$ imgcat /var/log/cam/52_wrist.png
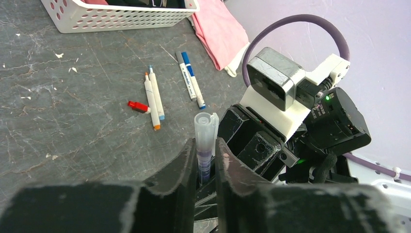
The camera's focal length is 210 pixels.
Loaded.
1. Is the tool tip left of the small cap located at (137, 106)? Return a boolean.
false
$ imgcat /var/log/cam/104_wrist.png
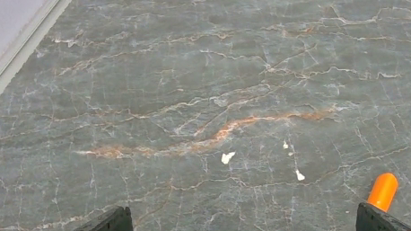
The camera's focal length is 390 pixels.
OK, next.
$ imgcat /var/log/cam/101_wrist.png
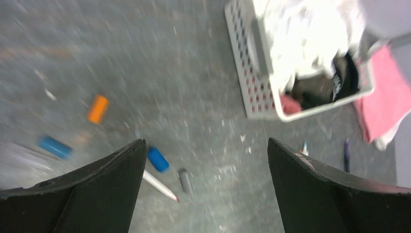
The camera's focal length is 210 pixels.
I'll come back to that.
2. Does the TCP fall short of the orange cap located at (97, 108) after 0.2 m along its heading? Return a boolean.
false
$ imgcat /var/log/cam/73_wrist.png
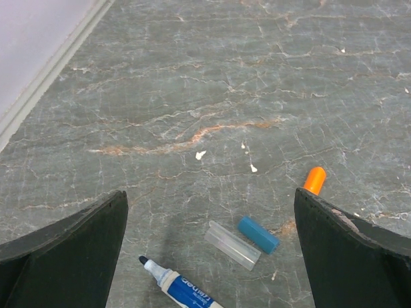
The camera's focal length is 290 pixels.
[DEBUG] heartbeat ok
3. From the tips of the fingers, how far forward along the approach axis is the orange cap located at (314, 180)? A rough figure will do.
About 0.05 m, forward only.
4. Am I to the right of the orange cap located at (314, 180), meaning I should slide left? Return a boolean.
false
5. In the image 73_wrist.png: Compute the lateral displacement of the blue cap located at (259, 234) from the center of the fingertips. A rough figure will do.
It comes to 0.03 m to the right.
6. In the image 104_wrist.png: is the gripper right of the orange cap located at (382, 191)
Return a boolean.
false
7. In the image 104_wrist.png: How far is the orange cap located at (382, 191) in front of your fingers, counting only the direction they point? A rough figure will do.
About 0.05 m along the axis.
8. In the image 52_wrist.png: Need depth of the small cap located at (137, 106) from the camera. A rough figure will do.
It's about 0.36 m away.
